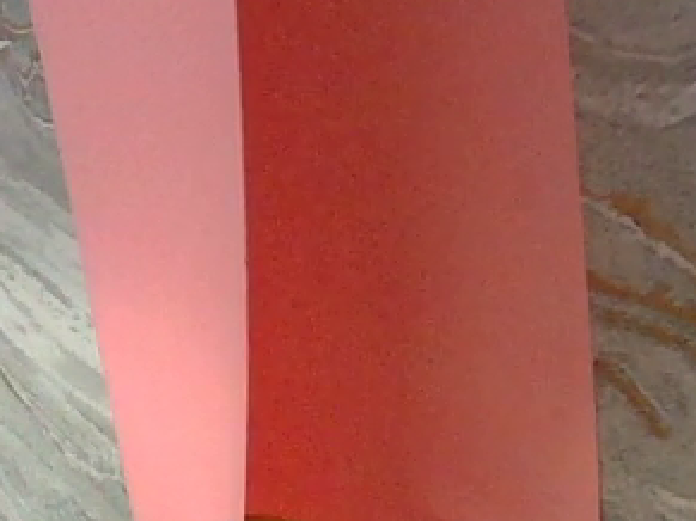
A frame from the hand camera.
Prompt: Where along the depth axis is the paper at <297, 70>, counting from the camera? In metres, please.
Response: Depth: 0.096 m.

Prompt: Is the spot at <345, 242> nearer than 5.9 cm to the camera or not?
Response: No

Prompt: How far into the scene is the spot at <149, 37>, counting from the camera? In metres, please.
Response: Estimated at 0.126 m.

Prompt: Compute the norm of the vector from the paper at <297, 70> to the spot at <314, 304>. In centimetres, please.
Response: approx 2.5 cm

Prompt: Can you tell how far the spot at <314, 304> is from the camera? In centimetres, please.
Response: The camera is 10.1 cm from the spot at <314, 304>.

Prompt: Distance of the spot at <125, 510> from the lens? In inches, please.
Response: 7.3 in, roughly.

